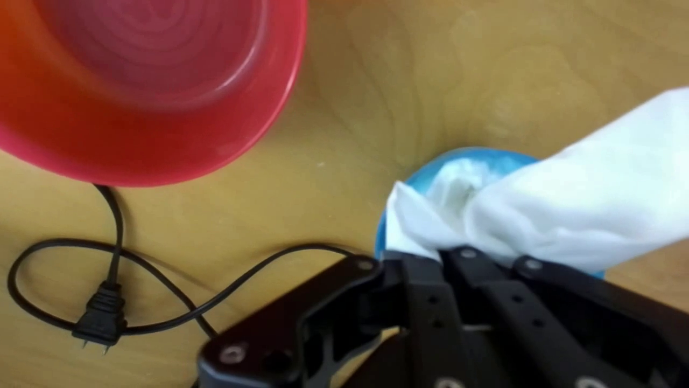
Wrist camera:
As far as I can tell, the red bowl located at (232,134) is 14.5 cm from the camera.
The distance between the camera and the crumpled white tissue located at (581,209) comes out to 13.0 cm.
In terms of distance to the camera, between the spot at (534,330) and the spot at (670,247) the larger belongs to the spot at (670,247).
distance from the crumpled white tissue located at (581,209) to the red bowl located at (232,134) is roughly 12.3 cm
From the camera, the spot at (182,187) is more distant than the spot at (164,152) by 5.4 cm.
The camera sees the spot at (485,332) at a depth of 9.5 cm.
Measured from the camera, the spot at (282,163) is 20.2 cm away.
